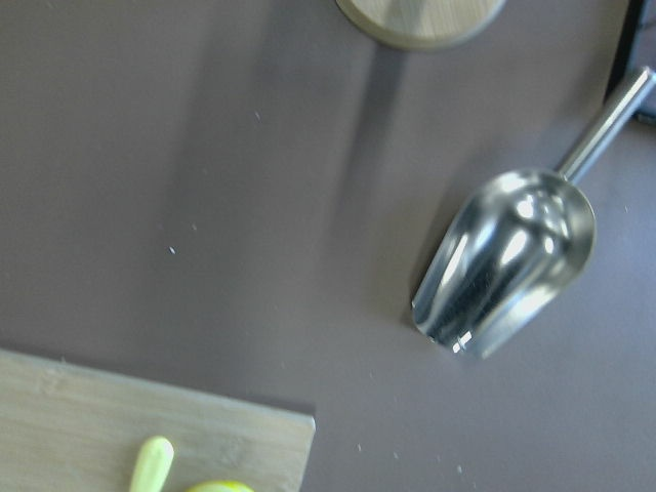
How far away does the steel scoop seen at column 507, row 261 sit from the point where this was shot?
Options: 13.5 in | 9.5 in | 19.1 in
13.5 in

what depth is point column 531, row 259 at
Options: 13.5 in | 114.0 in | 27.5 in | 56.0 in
13.5 in

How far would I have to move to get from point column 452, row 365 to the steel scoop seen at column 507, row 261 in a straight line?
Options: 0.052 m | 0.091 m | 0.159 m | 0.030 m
0.091 m

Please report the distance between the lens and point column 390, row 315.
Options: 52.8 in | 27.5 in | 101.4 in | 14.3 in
14.3 in

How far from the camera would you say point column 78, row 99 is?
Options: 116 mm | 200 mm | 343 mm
343 mm

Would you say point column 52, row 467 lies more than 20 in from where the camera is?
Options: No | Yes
No

